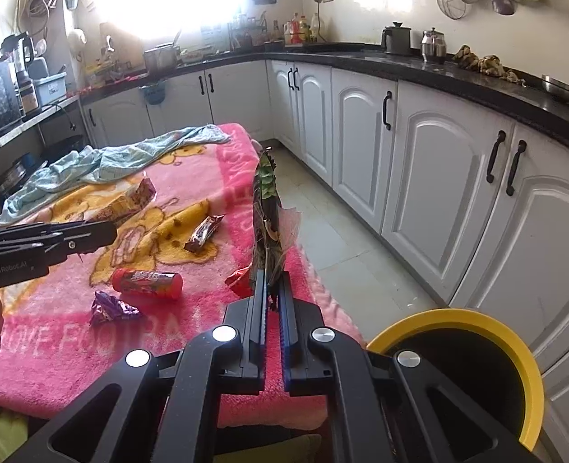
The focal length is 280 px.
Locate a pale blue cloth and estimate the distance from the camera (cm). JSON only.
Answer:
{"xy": [117, 158], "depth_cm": 63.7}

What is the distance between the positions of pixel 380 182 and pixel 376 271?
34.6 cm

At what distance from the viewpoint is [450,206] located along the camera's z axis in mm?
663

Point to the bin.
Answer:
(532, 389)

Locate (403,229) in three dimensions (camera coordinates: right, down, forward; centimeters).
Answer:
(41.6, -0.3, 91.0)

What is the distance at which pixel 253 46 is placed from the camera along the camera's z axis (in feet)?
6.026

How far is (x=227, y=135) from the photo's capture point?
723 mm

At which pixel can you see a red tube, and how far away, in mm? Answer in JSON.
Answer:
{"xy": [146, 282], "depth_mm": 296}

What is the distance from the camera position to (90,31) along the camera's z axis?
52.12 inches

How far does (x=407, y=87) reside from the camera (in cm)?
65.5

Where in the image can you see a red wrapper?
[241,278]

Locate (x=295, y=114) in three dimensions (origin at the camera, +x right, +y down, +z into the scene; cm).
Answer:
(6.7, -66.9, 149.3)

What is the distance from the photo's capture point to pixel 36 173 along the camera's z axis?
657 millimetres

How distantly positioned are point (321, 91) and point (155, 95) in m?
1.025

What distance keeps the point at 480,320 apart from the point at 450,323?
0.153ft

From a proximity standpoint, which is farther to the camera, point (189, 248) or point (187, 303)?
point (189, 248)

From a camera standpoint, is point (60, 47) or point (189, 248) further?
point (60, 47)

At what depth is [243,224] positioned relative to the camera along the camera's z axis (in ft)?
1.357

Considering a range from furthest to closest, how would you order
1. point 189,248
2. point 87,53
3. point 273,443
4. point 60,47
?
point 87,53 → point 60,47 → point 189,248 → point 273,443

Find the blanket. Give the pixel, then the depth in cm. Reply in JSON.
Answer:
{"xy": [185, 167], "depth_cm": 59.2}

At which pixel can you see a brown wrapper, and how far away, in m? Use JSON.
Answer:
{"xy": [205, 233], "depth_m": 0.391}

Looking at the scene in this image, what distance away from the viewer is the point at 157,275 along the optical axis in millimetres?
301

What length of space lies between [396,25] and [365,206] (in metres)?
0.938
